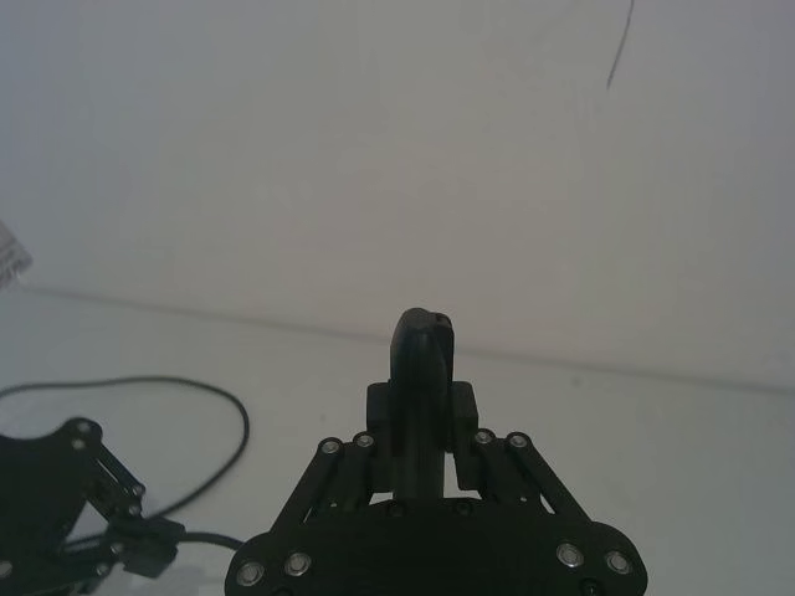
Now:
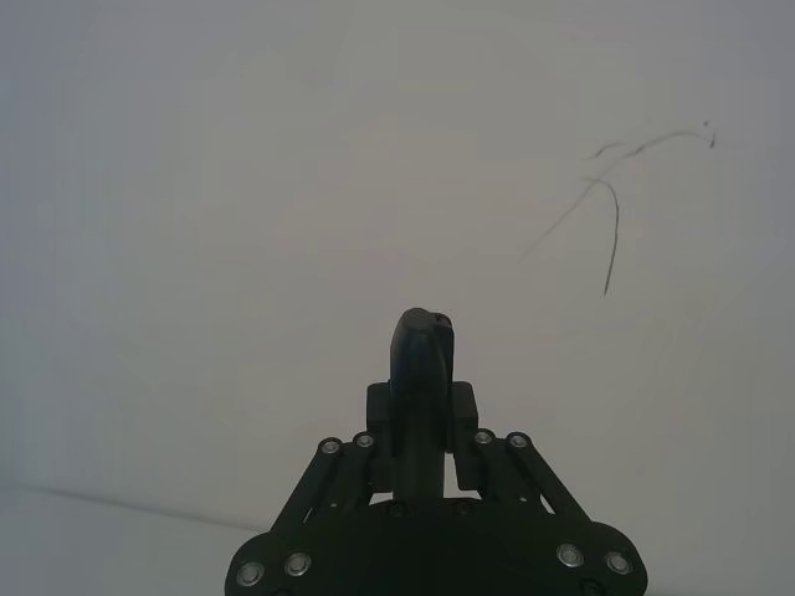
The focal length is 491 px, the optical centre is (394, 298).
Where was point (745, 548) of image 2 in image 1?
[688, 293]
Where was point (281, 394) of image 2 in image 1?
[271, 153]
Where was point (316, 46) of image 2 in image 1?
out of view
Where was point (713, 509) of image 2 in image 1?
[668, 261]
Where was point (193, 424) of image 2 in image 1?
[180, 188]
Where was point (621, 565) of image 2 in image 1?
on the gripper
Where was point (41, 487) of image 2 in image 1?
[26, 260]
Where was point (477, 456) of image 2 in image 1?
on the gripper
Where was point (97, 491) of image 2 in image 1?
[85, 261]
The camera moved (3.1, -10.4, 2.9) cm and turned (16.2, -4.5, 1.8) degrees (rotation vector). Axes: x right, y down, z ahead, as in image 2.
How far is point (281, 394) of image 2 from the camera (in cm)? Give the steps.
Match in image 1: (271, 153)
Lens distortion: small
Without the rotation = (271, 153) rotated by (-16.2, 4.5, -1.8) degrees = (313, 300)
Parallax in y = 300 - 394 = -94 px
Pixels from centre = 300 - 298 = 2 px
Depth = (focal length * move down - pixels from centre * move ahead) / parallax = (491 * (-10.4) - 2 * 2.9) / (-94) = (-5106.4 - 5.8) / (-94) = -5112.2 / (-94) = 54.4 cm
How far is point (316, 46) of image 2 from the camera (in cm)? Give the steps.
Match in image 1: out of view, so can't triangulate
Depth ~ 47.4 cm
